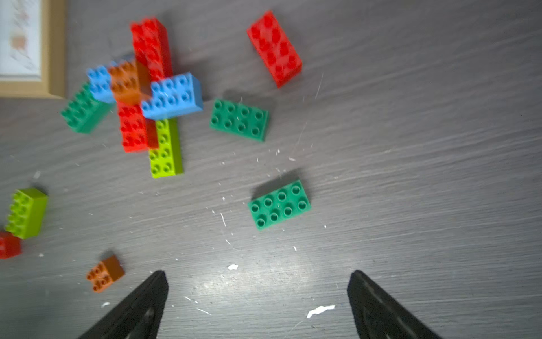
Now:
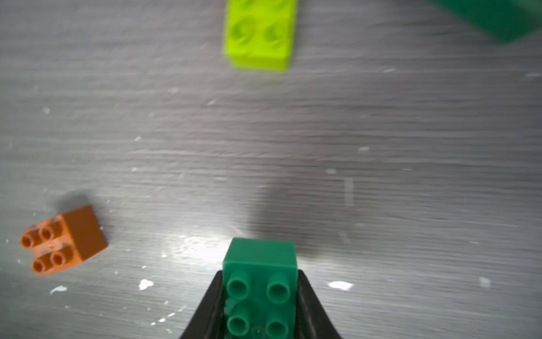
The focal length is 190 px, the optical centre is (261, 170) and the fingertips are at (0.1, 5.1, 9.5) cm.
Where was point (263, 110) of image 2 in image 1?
[179, 191]
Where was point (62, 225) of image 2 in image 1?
[103, 266]
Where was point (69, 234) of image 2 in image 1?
[106, 269]
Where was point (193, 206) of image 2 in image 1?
[159, 243]
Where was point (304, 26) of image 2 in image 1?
[185, 153]
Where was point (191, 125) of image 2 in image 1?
[151, 205]
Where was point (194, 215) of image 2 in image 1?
[160, 248]
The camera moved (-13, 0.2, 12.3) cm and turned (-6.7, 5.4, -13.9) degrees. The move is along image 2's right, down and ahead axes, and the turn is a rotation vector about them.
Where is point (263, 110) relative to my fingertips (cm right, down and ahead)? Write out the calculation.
In image 1: (179, 191)
Lens distortion: small
With the camera's turn undone = (179, 191) rotated by (6.7, -5.4, 13.9) degrees = (157, 146)
Disparity in x = 157 - 263 = -106 px
Pixels from centre = 157 - 261 = -104 px
Depth = (focal length * move right - pixels from centre * move ahead) / disparity = (190 * (-13) - (-104) * 12.3) / (-106) = (-2470 - (-1279.2)) / (-106) = -1190.8 / (-106) = 11.2 cm
Right of the camera ≈ 0.1 cm
Down from the camera ≈ -3.3 cm
Offset = (right, down, depth) - fingertips = (0.1, -3.3, 11.2) - (0.1, 5.1, 9.5) = (0.0, -8.4, 1.7) cm
Between the fingers? no
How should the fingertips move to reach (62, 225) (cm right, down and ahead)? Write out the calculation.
In image 1: (103, 266)
Lens distortion: small, but non-square pixels can throw off triangulation
Depth ≈ 11.8 cm
Right of the camera ≈ -12.4 cm
Down from the camera ≈ 3.2 cm
Offset = (right, down, depth) - fingertips = (-12.4, 3.2, 11.8) - (0.1, 5.1, 9.5) = (-12.5, -1.9, 2.3) cm
Between the fingers? no
